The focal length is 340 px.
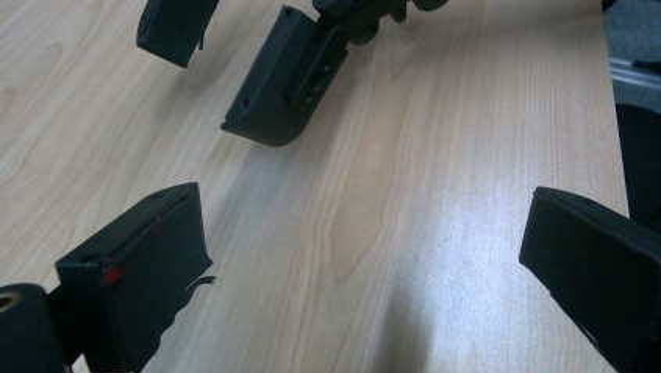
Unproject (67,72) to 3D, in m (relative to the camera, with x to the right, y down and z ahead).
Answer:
(-0.165, -0.072, 0.211)

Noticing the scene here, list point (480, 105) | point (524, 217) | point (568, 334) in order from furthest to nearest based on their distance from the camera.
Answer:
point (480, 105) > point (524, 217) > point (568, 334)

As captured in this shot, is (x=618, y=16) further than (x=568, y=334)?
Yes

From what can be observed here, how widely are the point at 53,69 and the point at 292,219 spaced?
0.188m

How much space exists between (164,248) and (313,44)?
70 mm

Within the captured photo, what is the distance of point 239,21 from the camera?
0.759ft

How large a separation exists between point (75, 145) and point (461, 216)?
8.14 inches

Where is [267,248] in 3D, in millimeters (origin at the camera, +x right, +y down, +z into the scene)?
(-29, 29, 154)

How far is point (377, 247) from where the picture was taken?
0.506ft

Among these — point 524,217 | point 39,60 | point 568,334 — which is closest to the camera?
point 568,334

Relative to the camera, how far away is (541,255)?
0.278 ft

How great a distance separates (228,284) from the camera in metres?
0.147

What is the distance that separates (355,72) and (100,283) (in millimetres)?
184

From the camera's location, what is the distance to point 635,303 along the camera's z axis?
0.202 feet

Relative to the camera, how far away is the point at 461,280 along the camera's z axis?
0.481ft

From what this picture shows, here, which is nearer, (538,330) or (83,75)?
(538,330)

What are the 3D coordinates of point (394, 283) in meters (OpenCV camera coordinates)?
(0.028, 0.042, 0.146)

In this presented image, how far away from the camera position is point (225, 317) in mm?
140

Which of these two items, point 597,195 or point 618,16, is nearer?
point 597,195

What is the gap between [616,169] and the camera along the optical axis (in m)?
0.173

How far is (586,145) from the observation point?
0.592 ft

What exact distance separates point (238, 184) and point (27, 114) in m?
0.139
